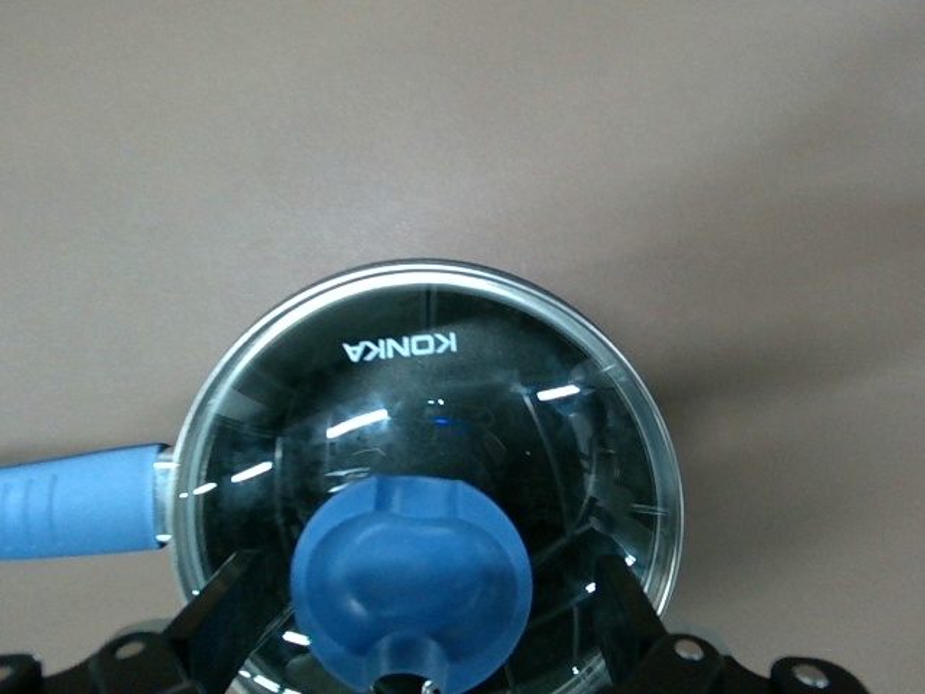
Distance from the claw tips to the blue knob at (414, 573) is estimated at 0.030 m.
